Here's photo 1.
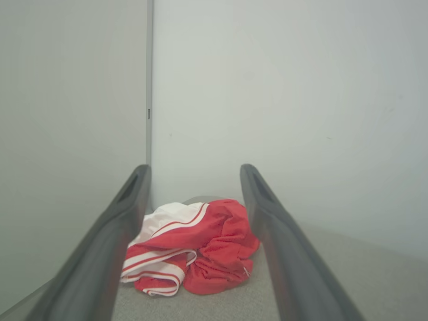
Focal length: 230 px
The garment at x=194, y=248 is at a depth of 13.3 inches.
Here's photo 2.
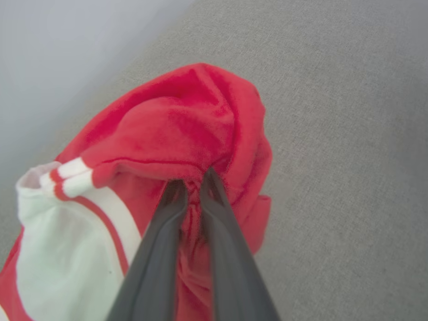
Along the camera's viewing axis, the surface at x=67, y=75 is 15.9 inches out.
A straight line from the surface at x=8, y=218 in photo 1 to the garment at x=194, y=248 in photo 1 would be 19.2 inches long.
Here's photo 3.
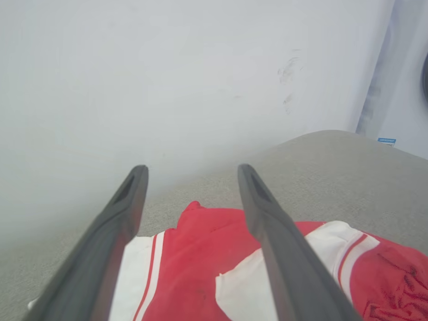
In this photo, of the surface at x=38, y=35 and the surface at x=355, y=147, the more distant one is the surface at x=355, y=147.
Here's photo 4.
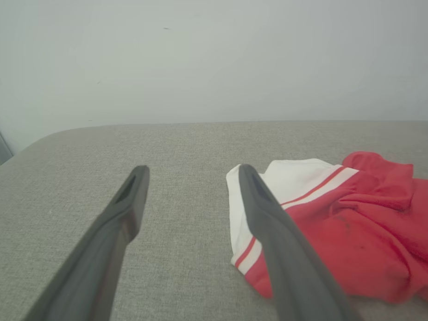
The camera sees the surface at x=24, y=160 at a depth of 14.4 inches.
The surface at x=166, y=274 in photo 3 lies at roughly 9.6 inches from the camera.
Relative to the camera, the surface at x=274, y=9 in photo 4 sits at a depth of 19.5 inches.
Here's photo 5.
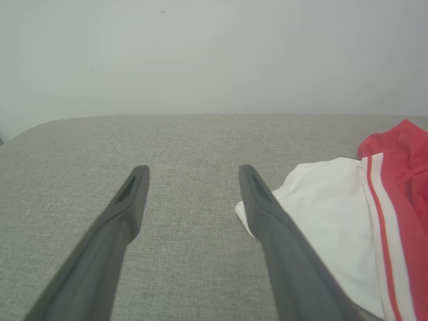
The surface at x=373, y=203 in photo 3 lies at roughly 13.9 inches from the camera.
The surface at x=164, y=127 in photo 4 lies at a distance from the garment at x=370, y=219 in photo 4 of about 14.3 inches.
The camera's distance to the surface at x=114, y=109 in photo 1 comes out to 28.0 inches.
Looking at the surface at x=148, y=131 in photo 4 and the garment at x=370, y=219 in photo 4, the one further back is the surface at x=148, y=131 in photo 4.
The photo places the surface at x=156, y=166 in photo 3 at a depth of 21.9 inches.
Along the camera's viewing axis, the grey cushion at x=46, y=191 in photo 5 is 9.8 inches out.
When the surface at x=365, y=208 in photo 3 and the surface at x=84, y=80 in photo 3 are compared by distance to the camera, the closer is the surface at x=365, y=208 in photo 3.
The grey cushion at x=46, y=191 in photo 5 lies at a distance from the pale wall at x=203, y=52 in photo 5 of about 17.3 inches.
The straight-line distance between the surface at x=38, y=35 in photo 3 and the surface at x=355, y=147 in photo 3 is 26.0 inches.
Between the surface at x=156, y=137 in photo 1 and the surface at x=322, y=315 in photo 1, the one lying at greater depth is the surface at x=156, y=137 in photo 1.
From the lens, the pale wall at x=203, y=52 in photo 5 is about 20.8 inches away.
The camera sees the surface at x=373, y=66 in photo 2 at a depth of 11.8 inches.
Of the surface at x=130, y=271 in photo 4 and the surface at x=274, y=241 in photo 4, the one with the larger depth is the surface at x=130, y=271 in photo 4.
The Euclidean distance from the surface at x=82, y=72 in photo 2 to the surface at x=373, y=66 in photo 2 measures 19.4 inches.
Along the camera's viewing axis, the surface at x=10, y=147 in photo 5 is 14.0 inches out.
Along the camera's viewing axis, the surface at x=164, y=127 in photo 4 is 17.6 inches out.
